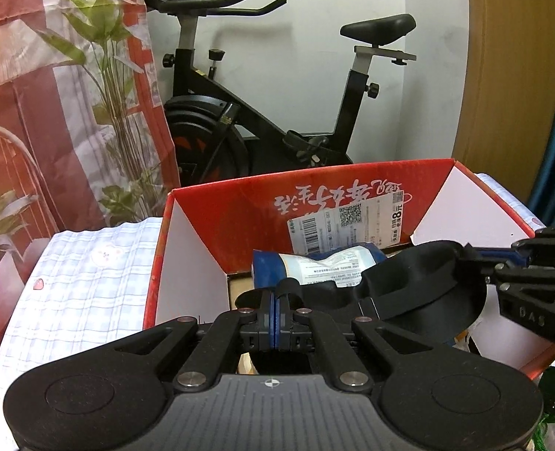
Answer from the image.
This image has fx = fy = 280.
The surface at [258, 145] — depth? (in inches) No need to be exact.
In this image, the depth of the surface at [258, 145] is roughly 39in.
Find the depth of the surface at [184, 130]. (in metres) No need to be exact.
From the viewpoint of this photo, the surface at [184, 130] is 0.93m away.
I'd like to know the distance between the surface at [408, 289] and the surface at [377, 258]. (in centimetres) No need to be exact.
A straight line from the surface at [408, 289] to the surface at [377, 258] would be 7cm long.
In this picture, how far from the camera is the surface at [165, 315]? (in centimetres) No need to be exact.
Seen from the camera, the surface at [165, 315] lies at a depth of 15cm.
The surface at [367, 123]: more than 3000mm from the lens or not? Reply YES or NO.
NO
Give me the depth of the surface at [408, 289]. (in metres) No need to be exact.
From the lens, the surface at [408, 289] is about 0.18m away.
